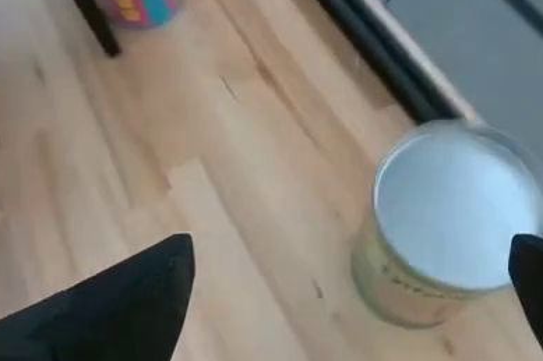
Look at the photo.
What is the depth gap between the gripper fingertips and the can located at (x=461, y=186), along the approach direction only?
68 millimetres
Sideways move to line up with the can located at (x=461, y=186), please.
right by 46 millimetres
